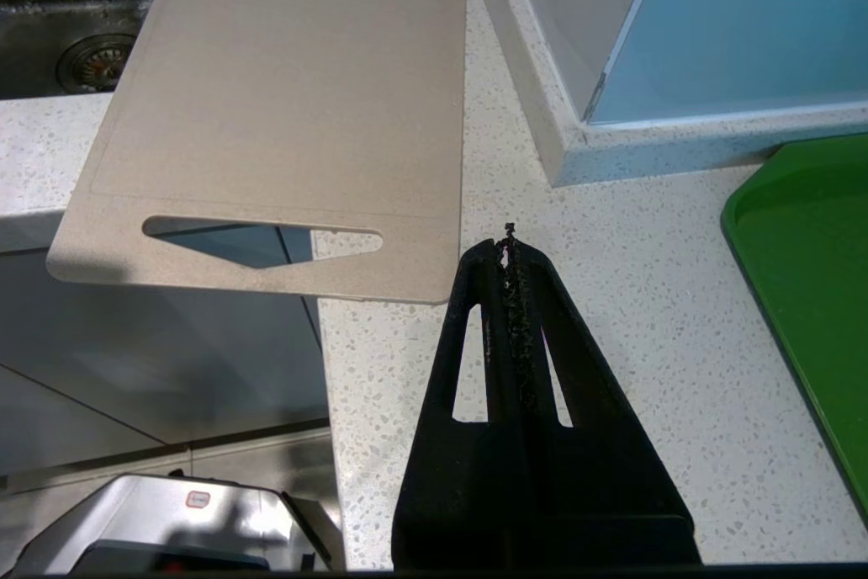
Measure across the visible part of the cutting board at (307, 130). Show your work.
Actual span: about 25.7 cm
Edges: (103, 120), (461, 138)
Apparent span = sqrt((461 - 103)^2 + (138 - 120)^2) = 358 px
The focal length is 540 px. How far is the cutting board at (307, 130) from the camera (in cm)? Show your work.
Distance = focal length * actual span / apparent span = 540 * 25.7 / 358 = 38.8 cm
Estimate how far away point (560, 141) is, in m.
0.377
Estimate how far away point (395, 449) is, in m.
0.307
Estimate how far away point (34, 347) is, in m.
0.523
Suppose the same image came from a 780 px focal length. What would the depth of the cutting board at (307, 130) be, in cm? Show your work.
Distance = focal length * actual span / apparent span = 780 * 25.7 / 358 = 56.0 cm
